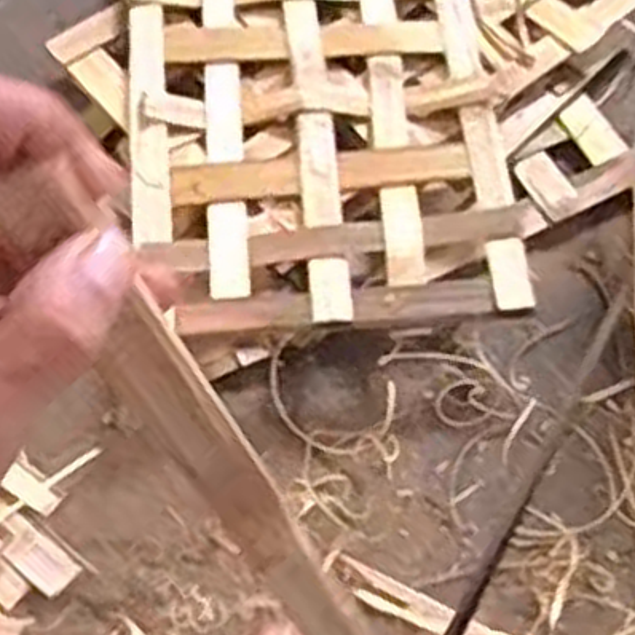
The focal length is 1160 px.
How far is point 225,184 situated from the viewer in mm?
714

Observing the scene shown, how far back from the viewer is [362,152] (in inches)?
28.62

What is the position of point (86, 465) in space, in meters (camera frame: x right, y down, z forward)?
(-0.131, 0.084, 0.668)

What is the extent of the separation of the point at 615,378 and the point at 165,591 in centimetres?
29.0

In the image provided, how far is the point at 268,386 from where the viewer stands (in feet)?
2.24

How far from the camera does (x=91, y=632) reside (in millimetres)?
631

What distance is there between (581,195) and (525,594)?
0.27m

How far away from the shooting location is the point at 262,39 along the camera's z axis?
78.2 centimetres

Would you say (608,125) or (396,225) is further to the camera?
(608,125)

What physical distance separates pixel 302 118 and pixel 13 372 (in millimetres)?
521

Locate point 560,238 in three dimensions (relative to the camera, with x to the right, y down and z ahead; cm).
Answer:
(15.7, -5.1, 73.8)

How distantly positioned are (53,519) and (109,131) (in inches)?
10.46

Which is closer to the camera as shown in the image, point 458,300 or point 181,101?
point 458,300

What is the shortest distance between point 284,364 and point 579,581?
8.29 inches

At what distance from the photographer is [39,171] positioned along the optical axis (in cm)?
25.0

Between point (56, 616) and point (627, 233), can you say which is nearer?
point (56, 616)

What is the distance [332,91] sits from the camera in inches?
29.64

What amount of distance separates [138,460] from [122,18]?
305 mm

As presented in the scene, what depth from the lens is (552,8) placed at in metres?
0.80

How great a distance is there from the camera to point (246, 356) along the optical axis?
0.70m

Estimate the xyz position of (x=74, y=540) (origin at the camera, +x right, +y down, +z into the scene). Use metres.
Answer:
(-0.135, 0.124, 0.652)
